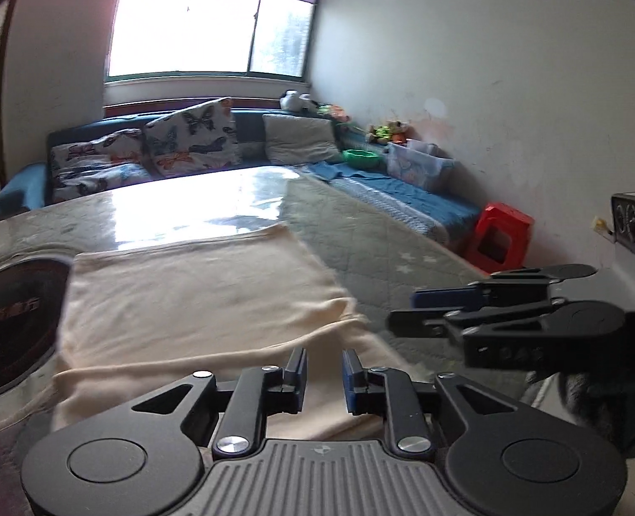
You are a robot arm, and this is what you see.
<question>distance from camera to the point at <316, 58>, in metres? Round it. Leave out the unit.</question>
<answer>2.8</answer>
<question>how far away is the point at <316, 58> from the point at <89, 363>
(Unit: metres) Round it. Leave out the unit.</question>
<answer>3.4</answer>
<question>What distance separates the point at <212, 363> from the camera, in metres? Round it. Leave out the unit.</question>
<answer>0.2</answer>
